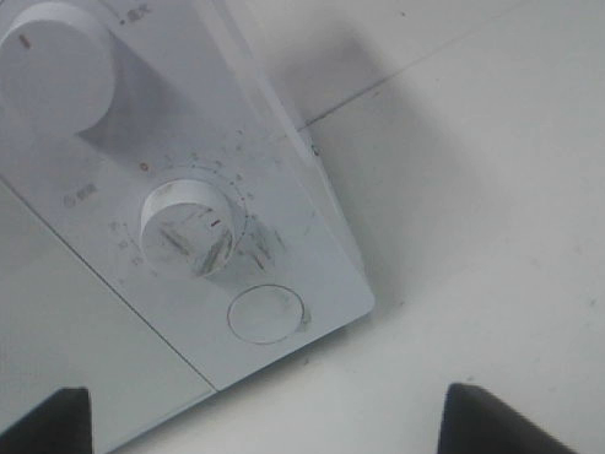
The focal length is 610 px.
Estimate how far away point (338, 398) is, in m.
0.29
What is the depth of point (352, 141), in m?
0.44
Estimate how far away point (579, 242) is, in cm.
27.0
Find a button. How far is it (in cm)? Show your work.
Pixel: (265, 313)
Edges: (232, 331), (300, 297)
Apparent span = √((300 - 232)² + (331 - 297)²) = 76 px
Real span ≈ 3.6 cm
Depth = focal length × real span / apparent span = 610 × 3.6 / 76 = 28.9 cm
